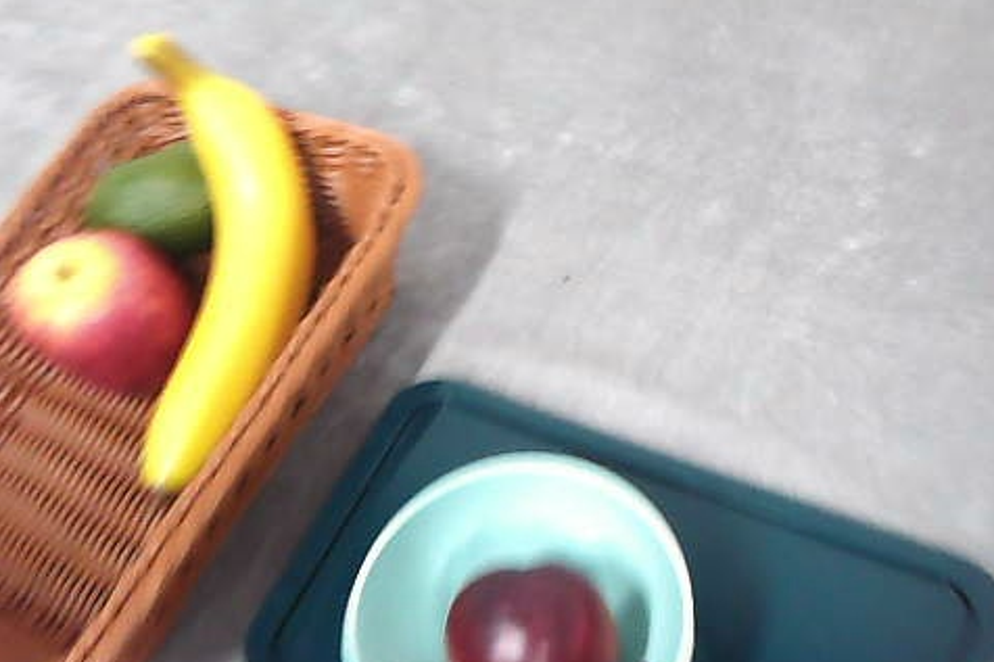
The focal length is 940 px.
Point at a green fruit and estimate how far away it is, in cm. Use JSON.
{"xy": [155, 195], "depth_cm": 43.2}
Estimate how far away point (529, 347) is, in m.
0.435
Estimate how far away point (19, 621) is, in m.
0.409
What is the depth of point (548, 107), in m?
0.499
